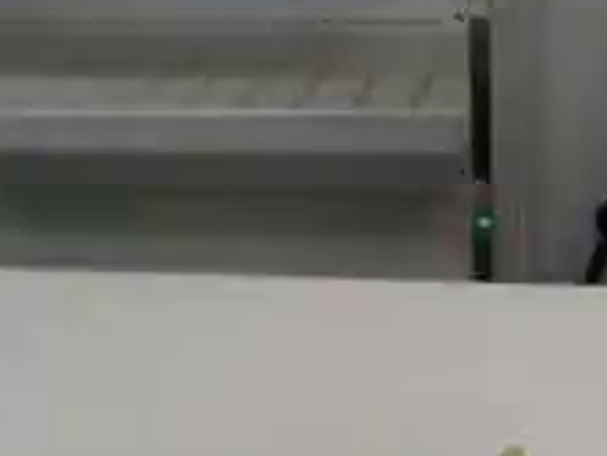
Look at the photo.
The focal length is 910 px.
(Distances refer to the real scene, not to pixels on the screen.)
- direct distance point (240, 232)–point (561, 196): 47 cm
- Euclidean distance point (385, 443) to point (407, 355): 6 cm
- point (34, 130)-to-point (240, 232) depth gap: 37 cm
